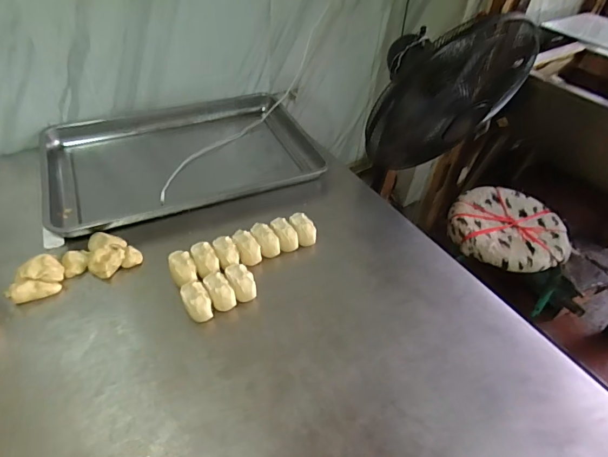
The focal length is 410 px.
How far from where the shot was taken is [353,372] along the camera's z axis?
0.633 meters

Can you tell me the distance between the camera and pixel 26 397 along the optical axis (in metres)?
0.590

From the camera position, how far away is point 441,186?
160.2 cm

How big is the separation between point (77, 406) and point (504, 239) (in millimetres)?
1026

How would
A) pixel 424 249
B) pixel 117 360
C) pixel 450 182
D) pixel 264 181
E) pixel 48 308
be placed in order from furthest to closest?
pixel 450 182, pixel 264 181, pixel 424 249, pixel 48 308, pixel 117 360

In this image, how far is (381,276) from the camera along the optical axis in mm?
769

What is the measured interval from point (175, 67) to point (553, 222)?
1115 millimetres

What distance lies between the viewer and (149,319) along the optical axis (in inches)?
27.51

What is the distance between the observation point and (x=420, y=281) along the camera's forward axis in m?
0.781

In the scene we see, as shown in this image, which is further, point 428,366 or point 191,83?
point 191,83

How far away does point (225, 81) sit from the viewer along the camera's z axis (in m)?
1.176

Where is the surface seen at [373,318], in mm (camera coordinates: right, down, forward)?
(119, 154, 694)

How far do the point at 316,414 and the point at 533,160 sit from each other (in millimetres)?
1731

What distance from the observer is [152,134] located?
116.5cm

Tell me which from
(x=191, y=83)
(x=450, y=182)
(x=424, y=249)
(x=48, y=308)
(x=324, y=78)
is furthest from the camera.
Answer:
(x=450, y=182)

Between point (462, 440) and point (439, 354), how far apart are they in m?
0.130

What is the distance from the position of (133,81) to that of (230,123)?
0.910ft

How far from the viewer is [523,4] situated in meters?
1.120

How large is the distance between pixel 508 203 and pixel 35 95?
1280mm

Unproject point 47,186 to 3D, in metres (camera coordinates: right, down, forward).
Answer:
(-0.546, -0.089, 0.864)

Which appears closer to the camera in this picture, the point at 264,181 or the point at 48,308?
the point at 48,308

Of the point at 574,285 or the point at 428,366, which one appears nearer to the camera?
the point at 428,366

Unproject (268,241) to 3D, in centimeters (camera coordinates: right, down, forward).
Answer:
(-6.8, 2.5, 78.3)
